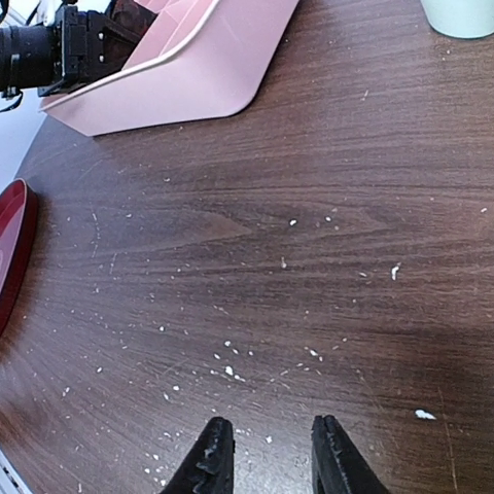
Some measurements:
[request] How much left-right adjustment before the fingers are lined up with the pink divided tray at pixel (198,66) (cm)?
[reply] left 4.8 cm
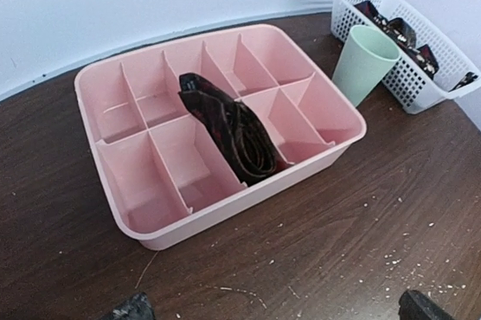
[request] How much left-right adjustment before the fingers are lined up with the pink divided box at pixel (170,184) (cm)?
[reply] left 10.8 cm
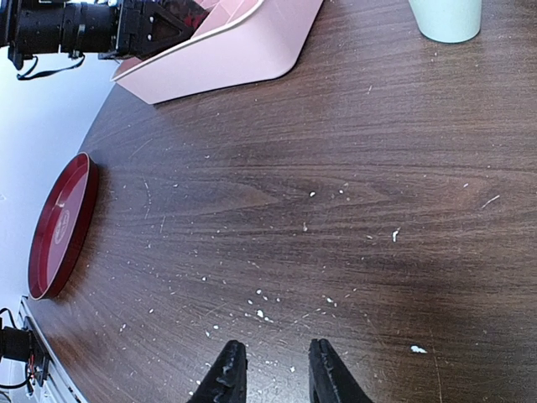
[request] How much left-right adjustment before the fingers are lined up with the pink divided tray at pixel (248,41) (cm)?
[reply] left 2.3 cm
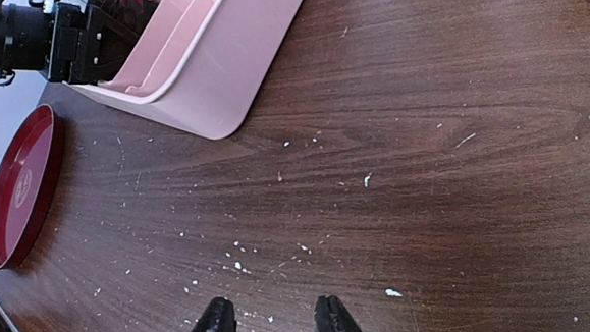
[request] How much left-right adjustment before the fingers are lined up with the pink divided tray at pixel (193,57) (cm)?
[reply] left 5.0 cm
